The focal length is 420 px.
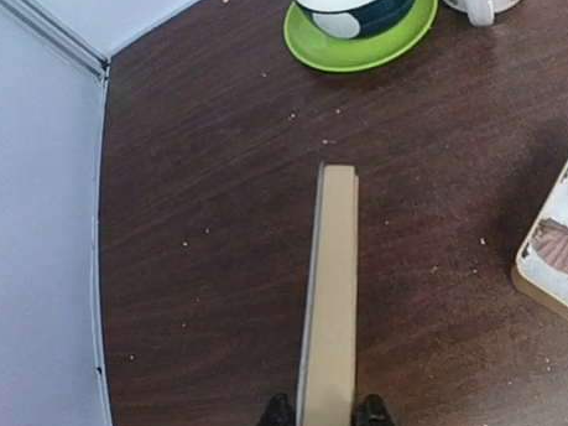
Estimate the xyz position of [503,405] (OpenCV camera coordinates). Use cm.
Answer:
(13.8, 12.6, 22.3)

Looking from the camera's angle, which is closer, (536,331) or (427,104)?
(536,331)

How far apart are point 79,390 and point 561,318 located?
1.471 feet

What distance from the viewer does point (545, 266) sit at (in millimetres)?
231

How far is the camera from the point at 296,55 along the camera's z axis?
366 mm

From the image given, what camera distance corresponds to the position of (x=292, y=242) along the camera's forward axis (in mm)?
329

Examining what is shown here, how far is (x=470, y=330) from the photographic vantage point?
0.820 ft

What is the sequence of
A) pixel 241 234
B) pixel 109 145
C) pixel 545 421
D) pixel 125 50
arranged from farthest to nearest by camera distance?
1. pixel 125 50
2. pixel 109 145
3. pixel 241 234
4. pixel 545 421

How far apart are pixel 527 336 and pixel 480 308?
0.124ft

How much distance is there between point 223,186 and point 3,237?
25.0cm

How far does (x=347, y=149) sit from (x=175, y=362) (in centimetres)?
23.6

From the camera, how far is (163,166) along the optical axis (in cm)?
42.3

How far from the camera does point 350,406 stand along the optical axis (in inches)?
3.25

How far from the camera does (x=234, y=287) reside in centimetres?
34.1

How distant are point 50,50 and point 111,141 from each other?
0.670 feet

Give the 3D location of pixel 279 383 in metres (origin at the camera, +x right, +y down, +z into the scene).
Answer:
(-0.005, 0.129, 0.298)

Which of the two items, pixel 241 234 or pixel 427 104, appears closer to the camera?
pixel 427 104

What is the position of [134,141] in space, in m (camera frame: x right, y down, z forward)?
(-0.176, -0.081, 0.462)

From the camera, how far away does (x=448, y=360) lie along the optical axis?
0.821 ft

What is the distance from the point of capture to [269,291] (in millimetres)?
325

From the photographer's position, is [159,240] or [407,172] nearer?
[407,172]

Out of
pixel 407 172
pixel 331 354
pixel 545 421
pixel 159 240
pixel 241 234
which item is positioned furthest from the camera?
pixel 159 240

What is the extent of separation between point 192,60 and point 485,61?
325mm
